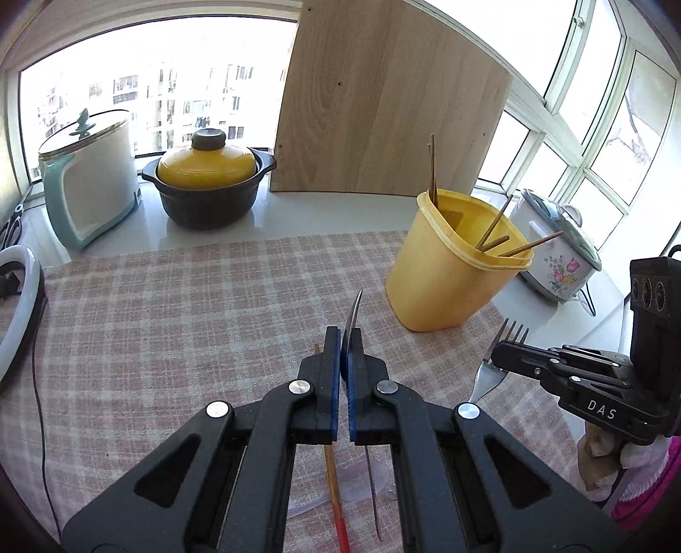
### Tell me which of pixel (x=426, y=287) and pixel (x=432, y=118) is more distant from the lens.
Pixel (x=432, y=118)

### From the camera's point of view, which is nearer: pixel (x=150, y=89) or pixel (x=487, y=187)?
Pixel (x=150, y=89)

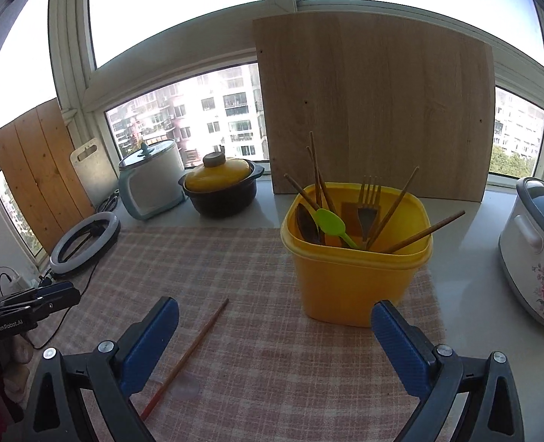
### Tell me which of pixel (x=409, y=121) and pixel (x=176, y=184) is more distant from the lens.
Pixel (x=176, y=184)

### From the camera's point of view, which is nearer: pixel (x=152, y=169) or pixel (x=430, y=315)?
Pixel (x=430, y=315)

